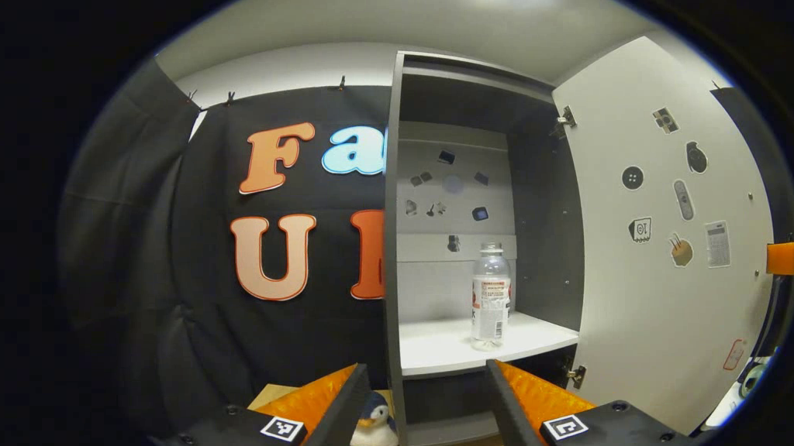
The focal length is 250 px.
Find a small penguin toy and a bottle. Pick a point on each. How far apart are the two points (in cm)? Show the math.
Small penguin toy: pixel (376, 439), depth ≈ 37.7 cm
Bottle: pixel (490, 279), depth ≈ 37.8 cm
Offset across the image ≈ 45.1 cm
Depth offset = 37.8 − 37.7 = 0.1 cm
Distance = √(offset across the image² + depth offset²) = √(45.1² + 0.1²) = 45.1 cm
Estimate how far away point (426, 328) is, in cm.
53.5
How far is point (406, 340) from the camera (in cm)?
45.6
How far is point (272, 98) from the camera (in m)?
0.715
